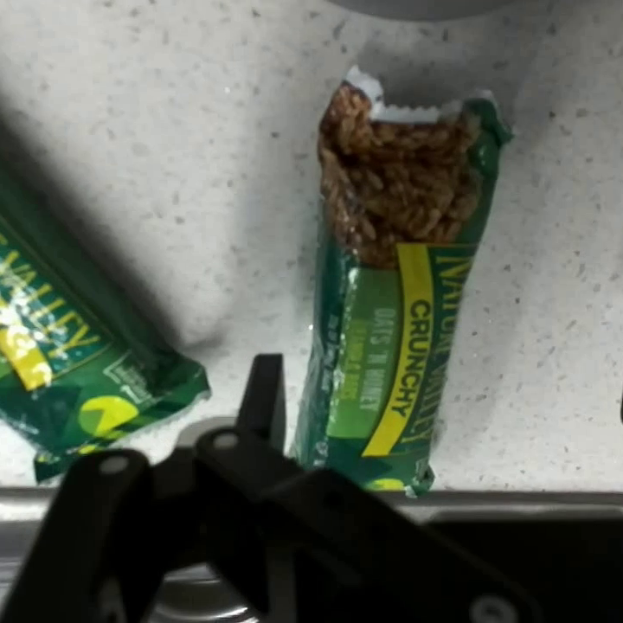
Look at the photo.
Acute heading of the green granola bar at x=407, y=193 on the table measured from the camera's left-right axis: 85°
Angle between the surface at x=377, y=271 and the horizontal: 7°
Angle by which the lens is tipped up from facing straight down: 33°
